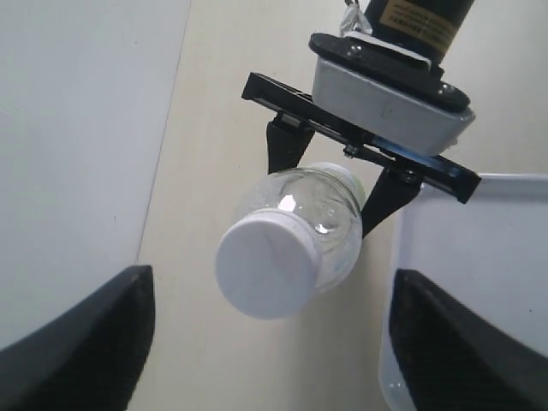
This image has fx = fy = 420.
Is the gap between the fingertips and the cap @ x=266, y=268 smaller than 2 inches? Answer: Yes.
